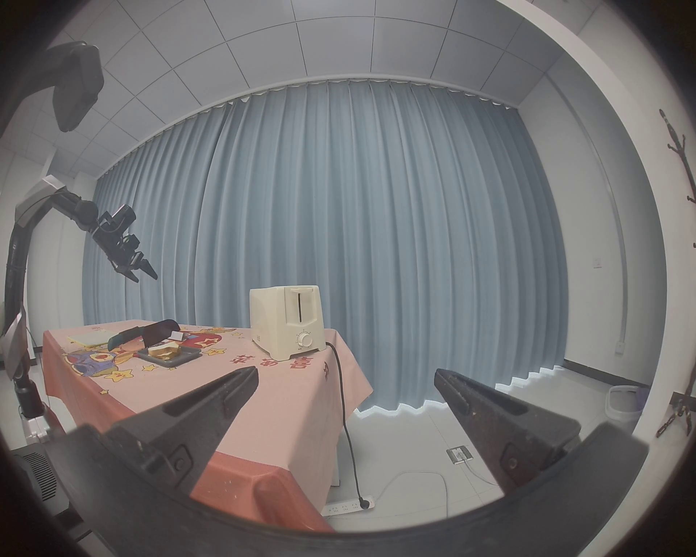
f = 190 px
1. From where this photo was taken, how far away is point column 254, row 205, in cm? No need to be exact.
Approximately 123 centimeters.
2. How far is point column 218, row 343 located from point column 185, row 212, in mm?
Straight line: 1472 millimeters.
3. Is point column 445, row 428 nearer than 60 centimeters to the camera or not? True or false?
False
